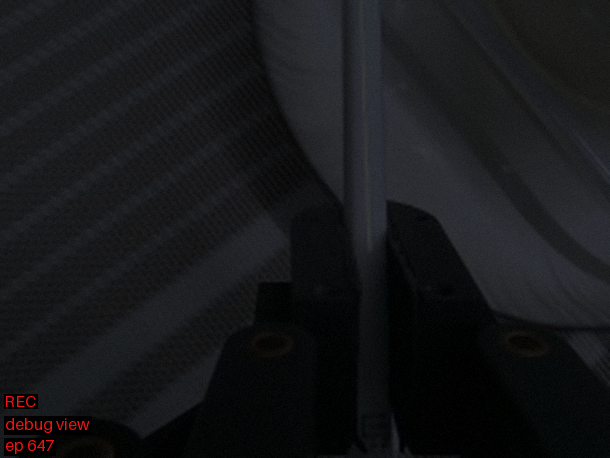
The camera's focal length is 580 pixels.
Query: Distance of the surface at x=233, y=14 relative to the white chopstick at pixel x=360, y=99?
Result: approx 3.4 inches
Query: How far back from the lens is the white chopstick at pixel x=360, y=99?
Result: It's about 4.3 inches away.
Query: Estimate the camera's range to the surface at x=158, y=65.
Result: Roughly 6.8 inches from the viewpoint.
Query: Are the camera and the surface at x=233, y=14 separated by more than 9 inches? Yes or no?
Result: No
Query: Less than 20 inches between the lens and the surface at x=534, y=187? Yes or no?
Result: Yes
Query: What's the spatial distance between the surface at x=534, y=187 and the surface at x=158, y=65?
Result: About 4.8 inches, straight-line.
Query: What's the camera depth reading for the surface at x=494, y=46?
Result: Roughly 6.2 inches.
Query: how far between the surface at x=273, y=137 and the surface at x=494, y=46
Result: Best guess: 2.7 inches.
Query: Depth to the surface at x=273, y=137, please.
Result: 6.9 inches or so.
